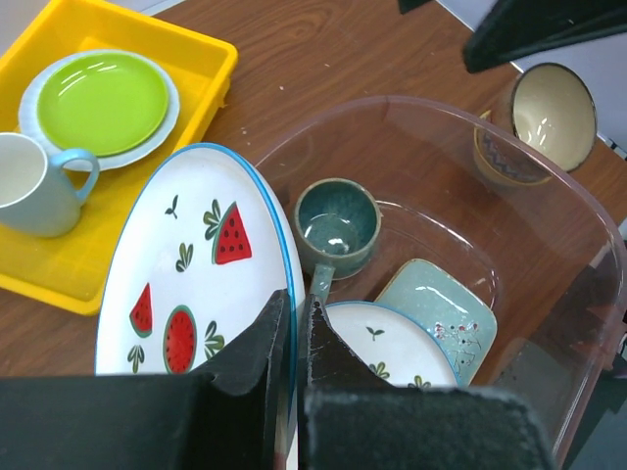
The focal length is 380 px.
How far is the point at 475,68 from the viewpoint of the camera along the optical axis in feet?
0.526

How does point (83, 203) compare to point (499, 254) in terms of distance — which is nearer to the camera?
point (83, 203)

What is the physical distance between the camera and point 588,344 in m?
0.329

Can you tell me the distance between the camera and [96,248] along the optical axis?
440 mm

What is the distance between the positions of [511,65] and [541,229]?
0.304m

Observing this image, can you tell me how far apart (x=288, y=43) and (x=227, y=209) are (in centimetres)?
50.2

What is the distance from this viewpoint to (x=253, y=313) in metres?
0.158

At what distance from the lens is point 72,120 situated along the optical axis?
17.88 inches

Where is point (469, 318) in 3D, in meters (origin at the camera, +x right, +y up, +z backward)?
(0.179, -0.096, -0.454)

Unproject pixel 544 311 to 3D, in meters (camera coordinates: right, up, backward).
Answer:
(0.290, -0.095, -0.490)

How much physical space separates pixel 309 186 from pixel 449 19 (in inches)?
18.75

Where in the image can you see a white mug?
(29, 186)

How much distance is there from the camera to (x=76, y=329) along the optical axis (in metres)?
0.409

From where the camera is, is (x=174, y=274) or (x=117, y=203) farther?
(x=117, y=203)

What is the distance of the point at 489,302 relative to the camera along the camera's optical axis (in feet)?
1.586

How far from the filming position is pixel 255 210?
0.165 meters

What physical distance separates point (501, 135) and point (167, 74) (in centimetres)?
40.9

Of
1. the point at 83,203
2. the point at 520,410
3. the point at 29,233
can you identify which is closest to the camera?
the point at 520,410
